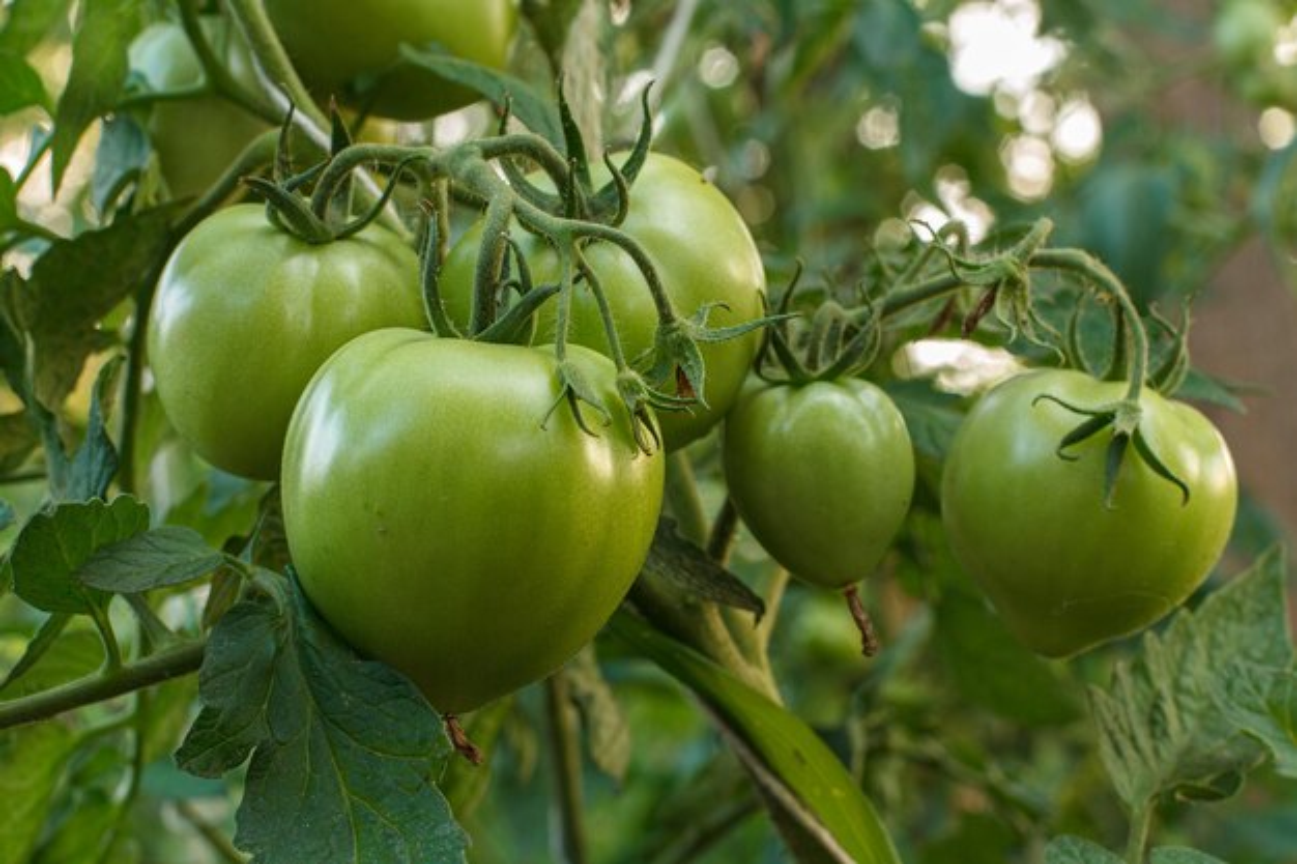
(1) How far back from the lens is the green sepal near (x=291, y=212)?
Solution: 49 centimeters
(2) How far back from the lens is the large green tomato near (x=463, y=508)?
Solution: 45 centimeters
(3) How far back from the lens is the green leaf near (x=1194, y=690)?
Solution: 61 centimeters
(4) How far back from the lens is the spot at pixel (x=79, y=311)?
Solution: 58 centimeters
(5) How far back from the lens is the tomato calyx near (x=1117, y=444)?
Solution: 52 centimeters
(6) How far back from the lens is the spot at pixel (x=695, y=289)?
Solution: 51 centimeters
